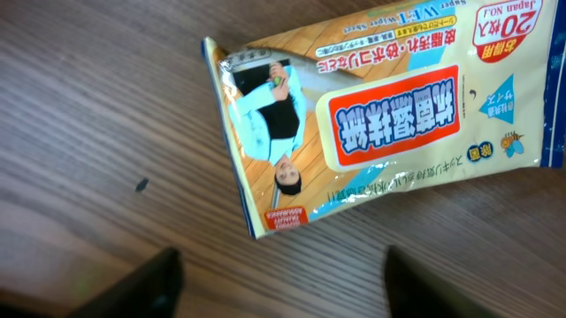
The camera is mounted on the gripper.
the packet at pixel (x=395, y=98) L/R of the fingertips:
Right
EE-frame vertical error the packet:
Up by 1.2 in
